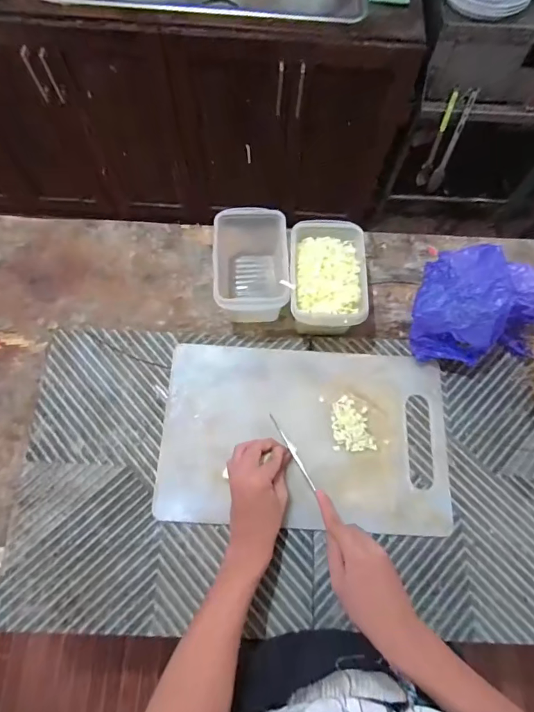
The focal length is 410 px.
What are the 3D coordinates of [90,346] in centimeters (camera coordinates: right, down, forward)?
(-27.1, -1.4, 63.5)

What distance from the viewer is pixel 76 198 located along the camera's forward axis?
1532mm

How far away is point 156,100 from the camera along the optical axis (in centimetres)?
128.1

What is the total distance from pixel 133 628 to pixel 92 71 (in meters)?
1.377

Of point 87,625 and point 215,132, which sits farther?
point 215,132

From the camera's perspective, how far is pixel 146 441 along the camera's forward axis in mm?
588

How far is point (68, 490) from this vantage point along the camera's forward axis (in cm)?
56.4

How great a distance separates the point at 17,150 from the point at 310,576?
1603 mm

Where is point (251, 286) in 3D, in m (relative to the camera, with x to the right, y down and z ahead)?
(-0.026, -0.114, 0.688)

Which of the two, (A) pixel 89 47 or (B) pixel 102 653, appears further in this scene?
(B) pixel 102 653

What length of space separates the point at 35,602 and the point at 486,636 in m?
0.562

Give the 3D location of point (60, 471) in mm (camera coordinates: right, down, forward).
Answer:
(-286, 160, 574)

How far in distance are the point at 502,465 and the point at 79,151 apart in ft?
4.961

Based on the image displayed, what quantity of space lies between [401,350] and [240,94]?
0.999 metres

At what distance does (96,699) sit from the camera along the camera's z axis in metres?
1.242

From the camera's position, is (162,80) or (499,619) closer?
(499,619)

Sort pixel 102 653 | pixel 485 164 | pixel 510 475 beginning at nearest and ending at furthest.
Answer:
1. pixel 510 475
2. pixel 102 653
3. pixel 485 164

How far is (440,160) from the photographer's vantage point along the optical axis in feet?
4.037

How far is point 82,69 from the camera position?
3.868ft

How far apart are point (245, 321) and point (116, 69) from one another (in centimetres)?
102.1

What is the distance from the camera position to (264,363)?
2.019ft

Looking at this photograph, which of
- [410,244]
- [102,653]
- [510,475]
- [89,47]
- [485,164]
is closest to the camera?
[510,475]

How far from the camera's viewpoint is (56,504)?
0.557 metres
